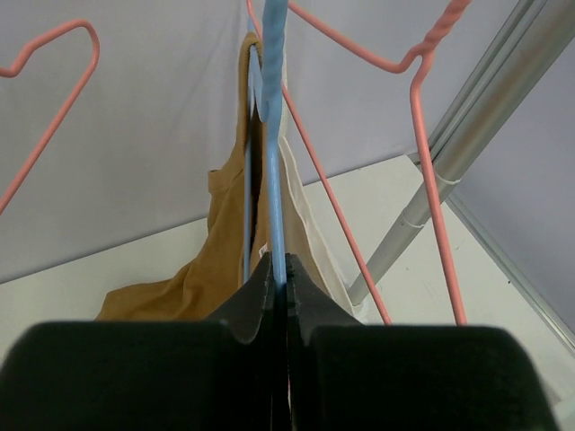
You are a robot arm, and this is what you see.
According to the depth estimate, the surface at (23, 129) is 317 mm from the camera.
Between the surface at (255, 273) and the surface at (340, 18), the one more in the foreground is the surface at (255, 273).
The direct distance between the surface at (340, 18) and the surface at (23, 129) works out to 335 mm.
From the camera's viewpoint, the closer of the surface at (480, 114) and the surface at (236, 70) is the surface at (480, 114).
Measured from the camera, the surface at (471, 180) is 692 mm away.
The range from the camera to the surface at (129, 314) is 451 mm.
